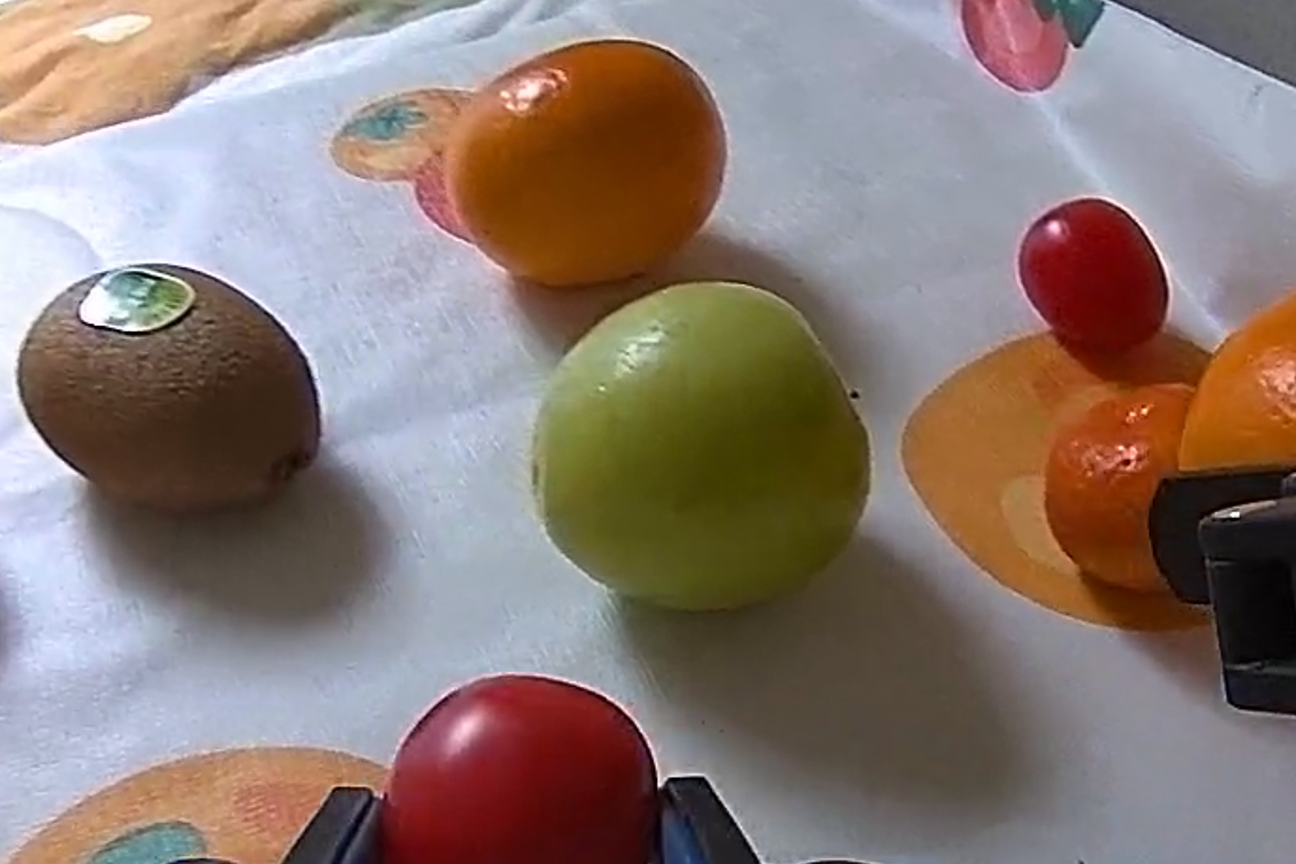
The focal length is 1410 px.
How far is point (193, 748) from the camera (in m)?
0.23
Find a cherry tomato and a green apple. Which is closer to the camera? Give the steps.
Cherry tomato: pixel (520, 806), depth ≈ 14.8 cm
Green apple: pixel (697, 432), depth ≈ 21.6 cm
Depths: 14.8 < 21.6
Closer to the camera: cherry tomato
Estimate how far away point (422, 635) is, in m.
0.24
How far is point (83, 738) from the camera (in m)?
0.23
